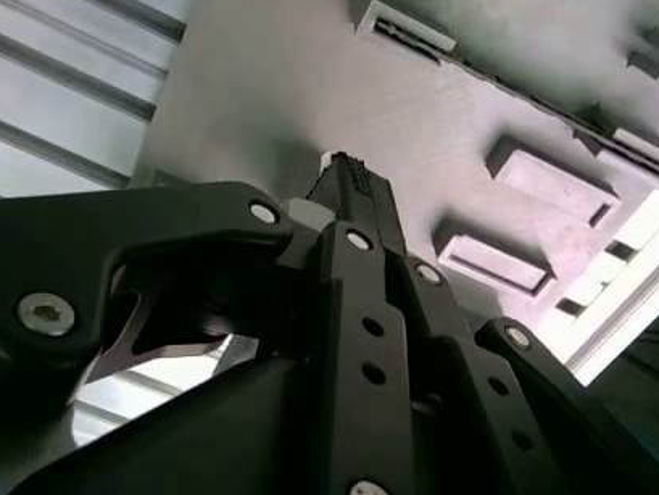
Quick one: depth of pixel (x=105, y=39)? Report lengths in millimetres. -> 265
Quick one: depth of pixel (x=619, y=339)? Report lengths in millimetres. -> 350
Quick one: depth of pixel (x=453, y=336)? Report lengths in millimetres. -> 113
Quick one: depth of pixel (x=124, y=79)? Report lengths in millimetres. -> 275
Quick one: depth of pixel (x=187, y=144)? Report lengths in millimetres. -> 284
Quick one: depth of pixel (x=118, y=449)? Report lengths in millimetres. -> 67
